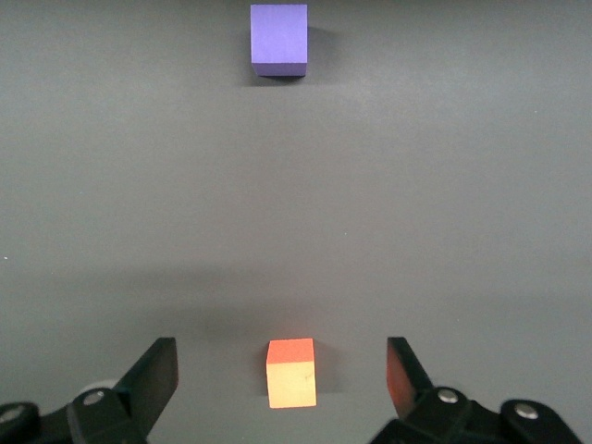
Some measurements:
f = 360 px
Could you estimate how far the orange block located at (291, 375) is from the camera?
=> Approximately 17.8 inches
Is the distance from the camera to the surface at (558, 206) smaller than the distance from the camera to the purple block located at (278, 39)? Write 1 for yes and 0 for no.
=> 0
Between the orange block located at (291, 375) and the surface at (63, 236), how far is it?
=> Approximately 14.0 inches
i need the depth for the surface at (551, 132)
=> Approximately 18.1 inches
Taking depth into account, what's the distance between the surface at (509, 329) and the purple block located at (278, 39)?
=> Approximately 19.3 inches
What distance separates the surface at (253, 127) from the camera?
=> Approximately 18.0 inches
